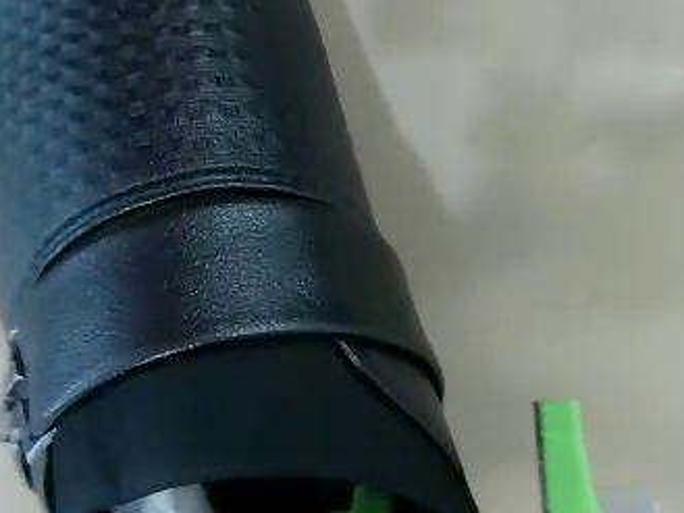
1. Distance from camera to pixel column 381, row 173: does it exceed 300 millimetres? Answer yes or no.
no
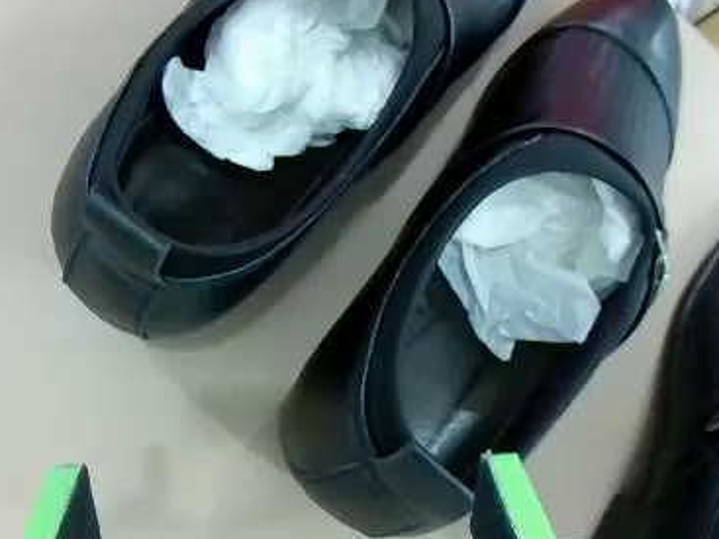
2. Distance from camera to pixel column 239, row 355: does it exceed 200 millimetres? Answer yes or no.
yes
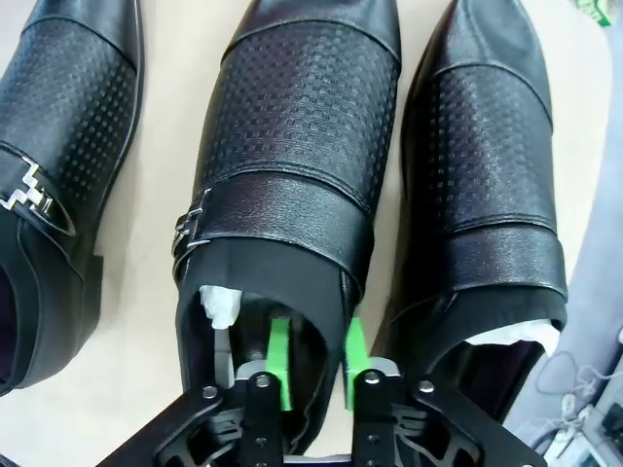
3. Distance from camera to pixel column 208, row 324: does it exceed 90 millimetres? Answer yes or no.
yes
